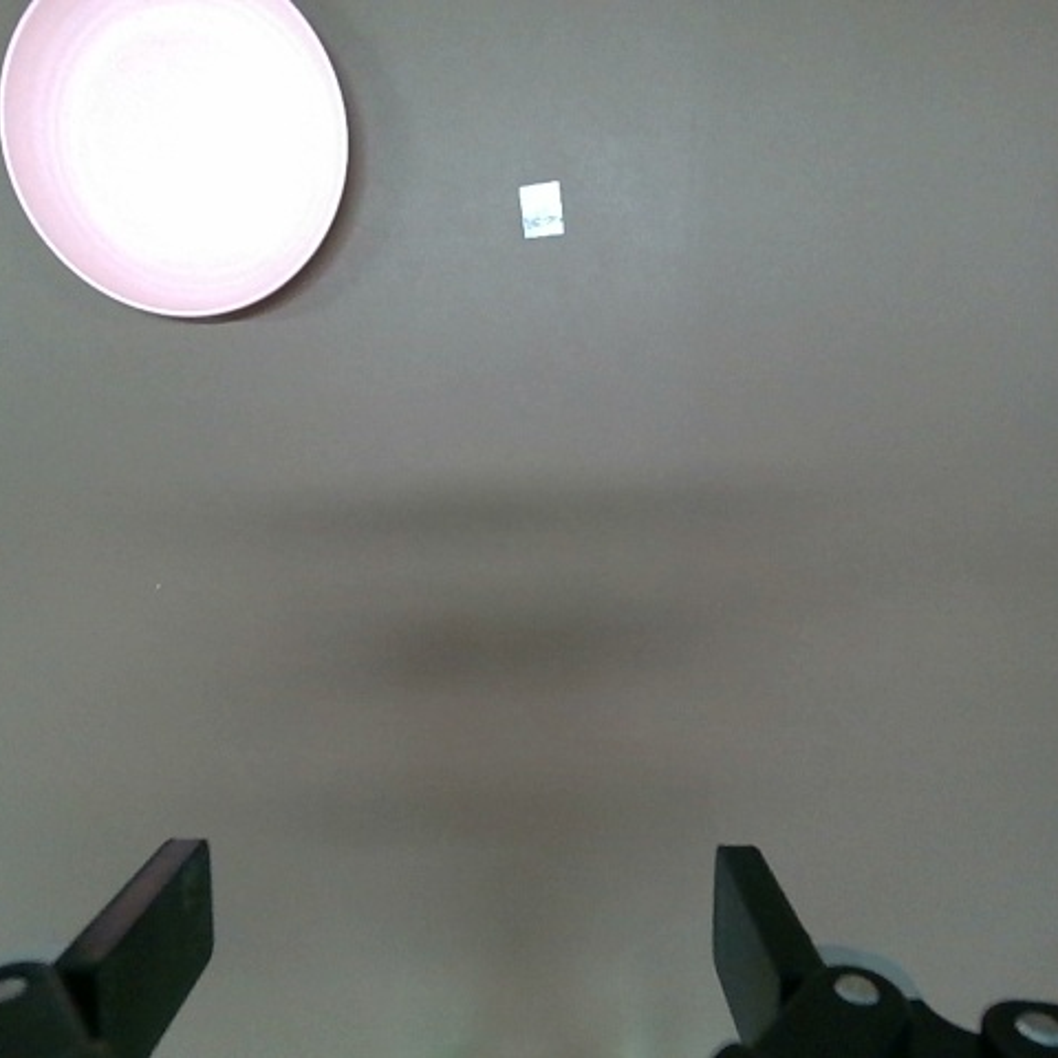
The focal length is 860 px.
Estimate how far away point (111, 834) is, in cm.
61.6
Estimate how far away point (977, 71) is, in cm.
49.1
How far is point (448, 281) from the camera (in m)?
0.522
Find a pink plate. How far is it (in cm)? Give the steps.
Location: (173, 131)
Opposite edges: (5, 158), (347, 158)
Size in the image = 347 - 5 = 342 px
Physical size ~ 19.8 cm
Depth = focal length * physical size / size in the image = 860 * 19.8 / 342 = 49.8 cm
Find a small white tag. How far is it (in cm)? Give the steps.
Location: (541, 199)
Opposite edges: (539, 185), (544, 237)
Size in the image = sqrt((544 - 539)**2 + (237 - 185)**2) = 52 px
Physical size ~ 3.1 cm
Depth = focal length * physical size / size in the image = 860 * 3.1 / 52 = 51.3 cm
